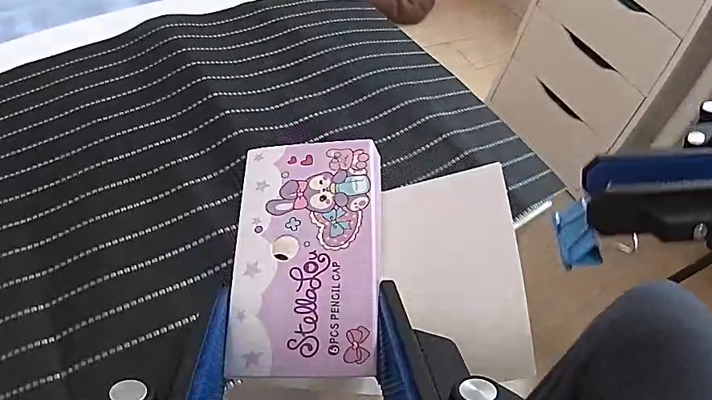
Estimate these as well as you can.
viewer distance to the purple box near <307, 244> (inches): 4.5
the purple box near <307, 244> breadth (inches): 1.4
